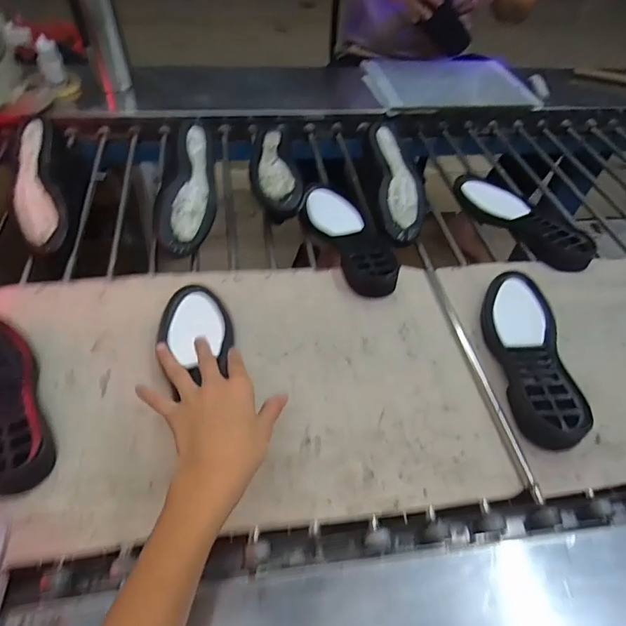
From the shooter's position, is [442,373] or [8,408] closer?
[8,408]

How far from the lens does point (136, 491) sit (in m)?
0.458

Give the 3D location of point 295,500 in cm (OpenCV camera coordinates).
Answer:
(-1.7, 18.7, 45.7)

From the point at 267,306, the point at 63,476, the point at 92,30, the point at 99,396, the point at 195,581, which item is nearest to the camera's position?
the point at 195,581

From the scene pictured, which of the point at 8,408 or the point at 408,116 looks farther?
the point at 408,116

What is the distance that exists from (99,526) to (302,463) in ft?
0.659

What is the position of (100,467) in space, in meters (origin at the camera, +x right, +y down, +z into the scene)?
(-0.220, 0.159, 0.475)

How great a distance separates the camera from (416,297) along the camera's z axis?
0.653 metres

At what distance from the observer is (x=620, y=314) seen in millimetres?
618

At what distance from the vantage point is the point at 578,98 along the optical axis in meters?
1.082

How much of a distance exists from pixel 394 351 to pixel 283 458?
7.69 inches

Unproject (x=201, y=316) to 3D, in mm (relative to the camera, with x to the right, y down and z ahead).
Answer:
(-142, 4, 581)

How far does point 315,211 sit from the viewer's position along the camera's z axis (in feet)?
2.397

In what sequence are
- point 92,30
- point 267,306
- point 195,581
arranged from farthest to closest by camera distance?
point 92,30 → point 267,306 → point 195,581

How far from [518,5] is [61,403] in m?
1.313

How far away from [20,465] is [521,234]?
744 millimetres

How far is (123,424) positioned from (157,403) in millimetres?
125

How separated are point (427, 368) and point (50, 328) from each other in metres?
0.473

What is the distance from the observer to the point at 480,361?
1.897 ft

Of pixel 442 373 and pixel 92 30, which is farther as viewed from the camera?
pixel 92 30

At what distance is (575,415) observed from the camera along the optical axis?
0.498 meters

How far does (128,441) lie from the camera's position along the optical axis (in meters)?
0.494

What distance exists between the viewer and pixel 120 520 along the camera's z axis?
0.436m
